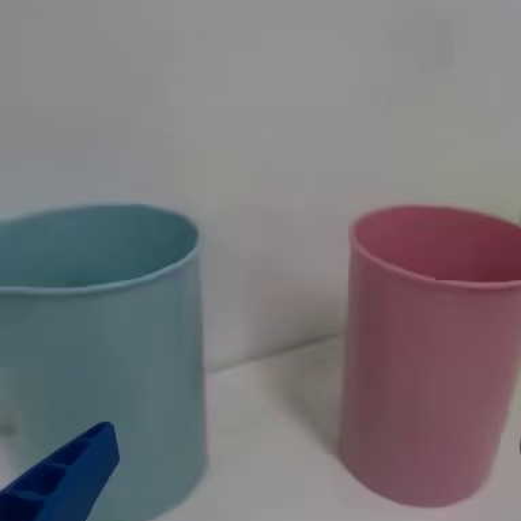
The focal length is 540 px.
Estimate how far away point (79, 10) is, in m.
0.416
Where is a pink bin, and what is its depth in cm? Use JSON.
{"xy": [441, 354], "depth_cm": 38.6}
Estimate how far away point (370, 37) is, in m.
0.553
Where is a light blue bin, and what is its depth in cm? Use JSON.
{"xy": [95, 361], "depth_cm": 35.4}
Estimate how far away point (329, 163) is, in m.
0.590
